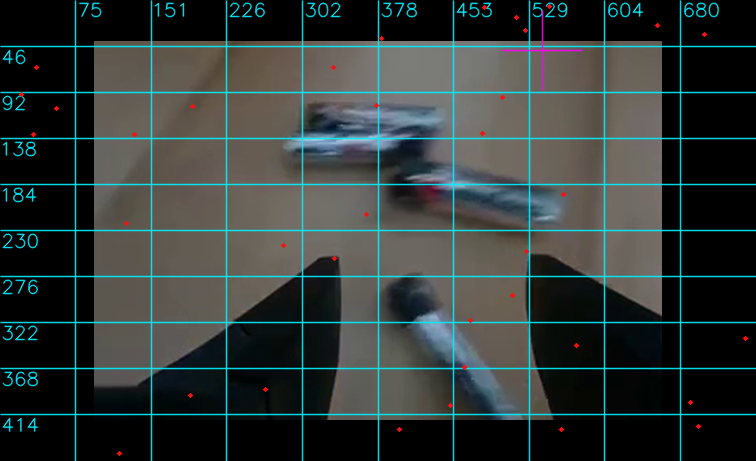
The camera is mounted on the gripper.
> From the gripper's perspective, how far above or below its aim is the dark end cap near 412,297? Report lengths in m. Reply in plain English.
Estimate: 0.02 m down.
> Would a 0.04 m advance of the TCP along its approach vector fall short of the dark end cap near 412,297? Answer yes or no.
no
